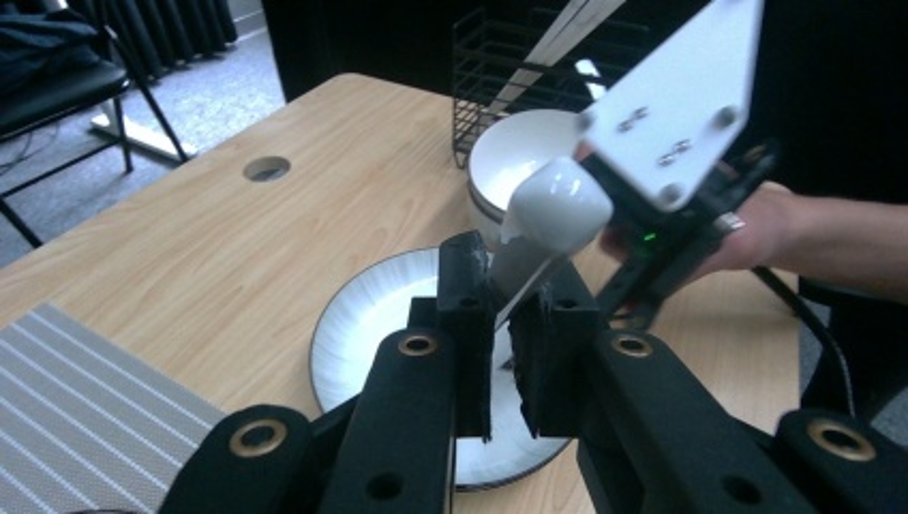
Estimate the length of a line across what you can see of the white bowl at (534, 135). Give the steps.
True span: about 11.5 cm
Edges: (470, 215), (553, 109)
Span in pixels = sqrt((553 - 470)^2 + (215 - 109)^2) = 135 px
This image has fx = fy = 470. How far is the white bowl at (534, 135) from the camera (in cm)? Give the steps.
Distance from the camera = focal length * true span / span in pixels = 470 * 11.5 / 135 = 40.0 cm
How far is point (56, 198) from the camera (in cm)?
145.1
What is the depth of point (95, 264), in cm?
39.6
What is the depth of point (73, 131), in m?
1.736
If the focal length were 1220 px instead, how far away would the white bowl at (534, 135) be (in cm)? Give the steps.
Distance from the camera = focal length * true span / span in pixels = 1220 * 11.5 / 135 = 103.9 cm
